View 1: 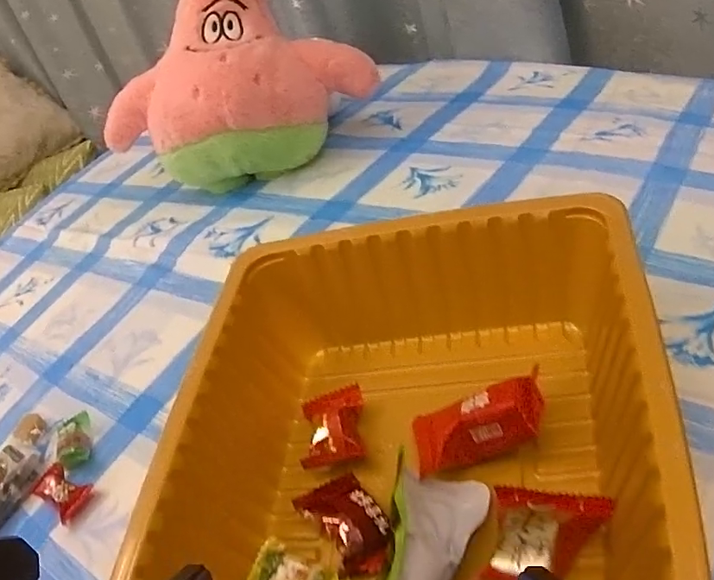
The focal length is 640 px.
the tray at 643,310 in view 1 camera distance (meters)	0.250
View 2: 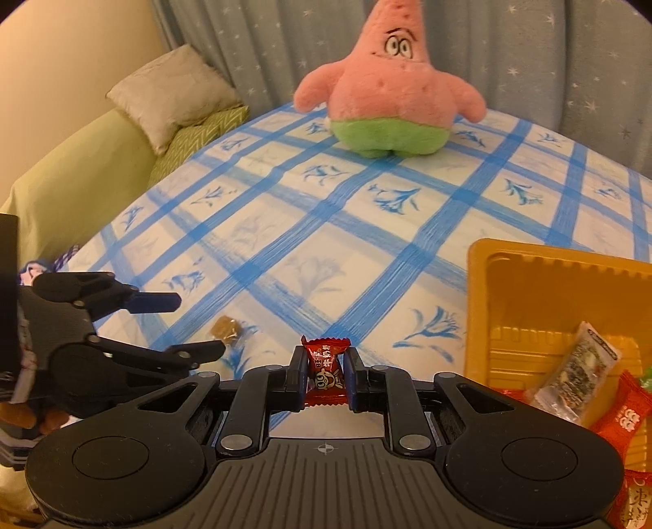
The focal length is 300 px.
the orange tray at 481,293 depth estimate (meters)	0.159
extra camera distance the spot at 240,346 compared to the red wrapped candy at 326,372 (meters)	0.114
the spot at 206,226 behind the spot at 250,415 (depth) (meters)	0.299
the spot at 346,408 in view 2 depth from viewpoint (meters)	0.200
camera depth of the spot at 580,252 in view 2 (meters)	0.158
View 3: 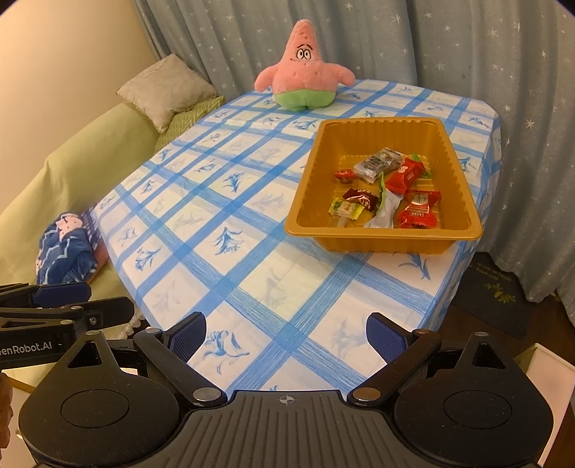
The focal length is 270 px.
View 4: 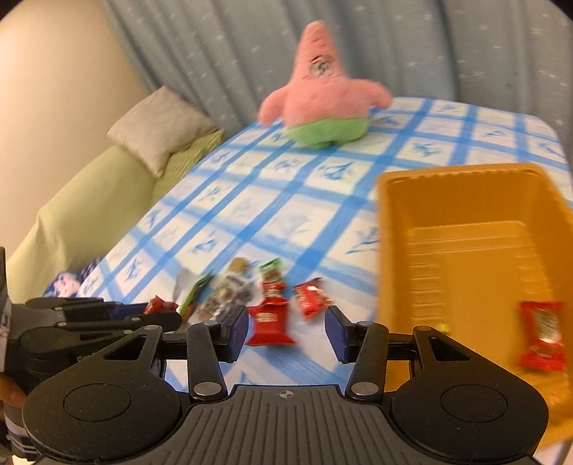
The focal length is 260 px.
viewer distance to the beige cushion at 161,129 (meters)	1.121
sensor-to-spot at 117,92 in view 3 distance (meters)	1.198
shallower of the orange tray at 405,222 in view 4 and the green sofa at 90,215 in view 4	orange tray
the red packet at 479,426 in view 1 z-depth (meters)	0.276
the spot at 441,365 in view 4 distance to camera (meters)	0.061
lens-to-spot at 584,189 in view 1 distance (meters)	0.451
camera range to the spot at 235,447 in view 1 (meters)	0.301
